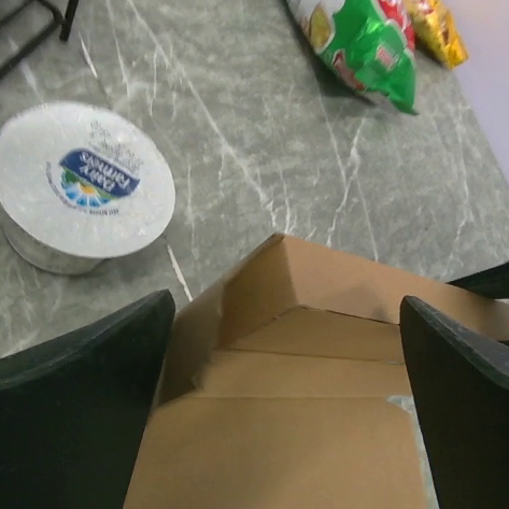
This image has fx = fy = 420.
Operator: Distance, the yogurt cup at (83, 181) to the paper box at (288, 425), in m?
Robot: 0.19
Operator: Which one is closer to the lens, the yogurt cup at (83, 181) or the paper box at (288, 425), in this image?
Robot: yogurt cup
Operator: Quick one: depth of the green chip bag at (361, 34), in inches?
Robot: 14
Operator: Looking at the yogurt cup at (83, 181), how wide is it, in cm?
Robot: 7
